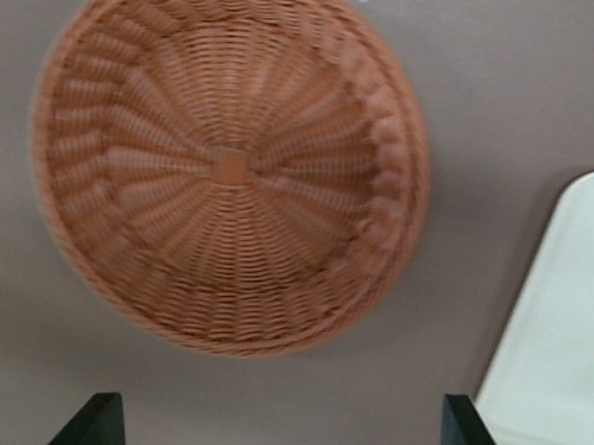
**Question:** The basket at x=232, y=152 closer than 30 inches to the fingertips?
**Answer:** Yes

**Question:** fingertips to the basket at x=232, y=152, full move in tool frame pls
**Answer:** 2.4 inches left, 2.7 inches up and 10.9 inches forward

